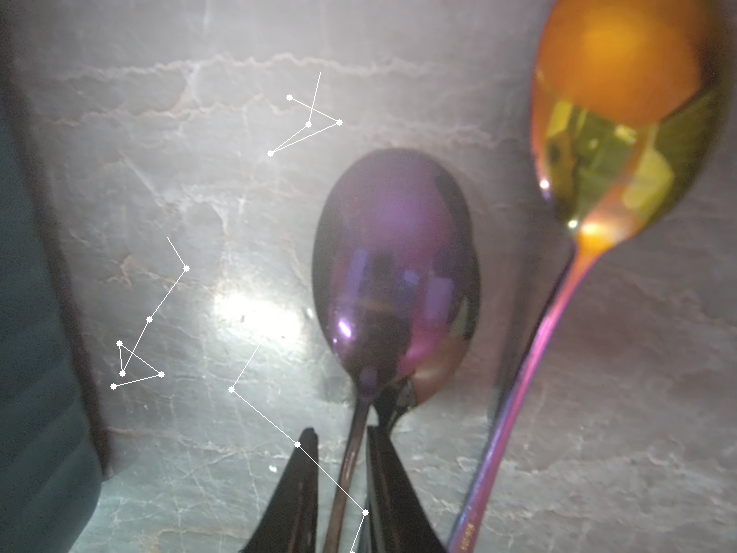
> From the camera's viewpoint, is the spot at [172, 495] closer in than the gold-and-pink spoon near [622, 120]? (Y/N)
N
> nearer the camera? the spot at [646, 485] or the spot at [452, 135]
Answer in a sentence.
The nearer one is the spot at [452, 135].
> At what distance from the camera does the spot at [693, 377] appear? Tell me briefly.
Somewhere near 4.0 inches.
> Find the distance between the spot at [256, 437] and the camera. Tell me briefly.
Close to 4.5 inches.
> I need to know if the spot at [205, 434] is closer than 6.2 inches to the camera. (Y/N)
Y
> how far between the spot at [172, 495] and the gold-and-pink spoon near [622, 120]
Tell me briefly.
Approximately 7.5 inches.
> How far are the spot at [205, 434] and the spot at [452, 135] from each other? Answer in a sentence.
That's roughly 5.0 inches.
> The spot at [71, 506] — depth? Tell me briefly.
Roughly 3.9 inches.
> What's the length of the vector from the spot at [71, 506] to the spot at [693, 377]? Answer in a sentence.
The distance is about 8.0 inches.
